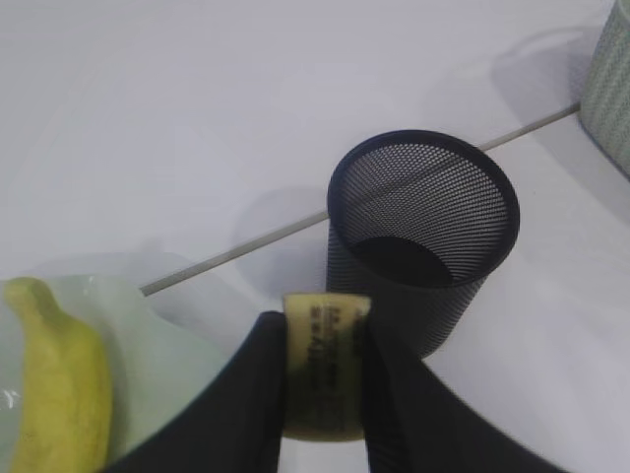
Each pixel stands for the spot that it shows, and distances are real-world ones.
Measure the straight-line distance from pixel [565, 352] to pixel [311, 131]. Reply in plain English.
From pixel [565, 352] to pixel [311, 131] it is 22.5 cm.
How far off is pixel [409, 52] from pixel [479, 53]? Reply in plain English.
As the crow flies, pixel [479, 53] to pixel [409, 52] is 6.0 cm.
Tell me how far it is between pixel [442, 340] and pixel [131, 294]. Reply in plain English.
The real-world distance between pixel [442, 340] and pixel [131, 294] is approximately 16.7 cm.
